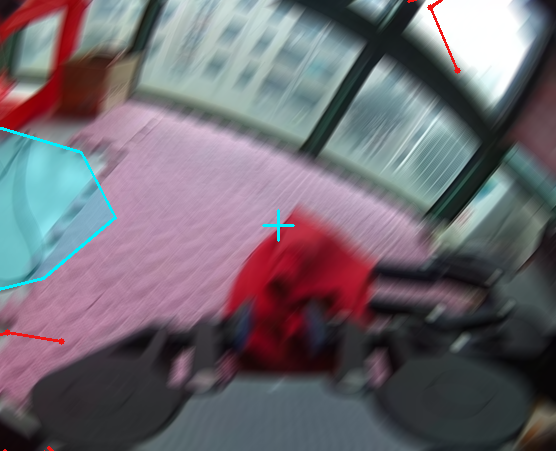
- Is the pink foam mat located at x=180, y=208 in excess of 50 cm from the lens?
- no
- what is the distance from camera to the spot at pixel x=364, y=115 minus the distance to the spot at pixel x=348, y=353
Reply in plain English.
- The spot at pixel x=364, y=115 sits deeper in the scene than the spot at pixel x=348, y=353, by 62.4 cm.
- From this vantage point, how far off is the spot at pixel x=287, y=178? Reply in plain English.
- From the look of it, the spot at pixel x=287, y=178 is 58.5 cm from the camera.
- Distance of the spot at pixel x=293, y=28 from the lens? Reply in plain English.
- The camera sees the spot at pixel x=293, y=28 at a depth of 51.4 cm.
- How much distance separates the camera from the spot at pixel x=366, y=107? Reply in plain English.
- The spot at pixel x=366, y=107 appears at a camera distance of 67.9 cm.
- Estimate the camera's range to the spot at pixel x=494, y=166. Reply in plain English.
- The estimated depth of the spot at pixel x=494, y=166 from the camera is 74.4 cm.
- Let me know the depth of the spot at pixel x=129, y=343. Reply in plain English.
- The spot at pixel x=129, y=343 sits 7.6 cm from the camera.
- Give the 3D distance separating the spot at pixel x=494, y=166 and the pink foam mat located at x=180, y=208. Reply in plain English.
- A straight line from the spot at pixel x=494, y=166 to the pink foam mat located at x=180, y=208 would be 112.5 cm long.
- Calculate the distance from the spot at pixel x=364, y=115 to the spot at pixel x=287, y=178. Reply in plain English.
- The distance separating the spot at pixel x=364, y=115 and the spot at pixel x=287, y=178 is roughly 36.6 cm.
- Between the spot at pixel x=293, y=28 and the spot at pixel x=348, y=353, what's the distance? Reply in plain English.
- Between the spot at pixel x=293, y=28 and the spot at pixel x=348, y=353, the distance is 75.8 cm.
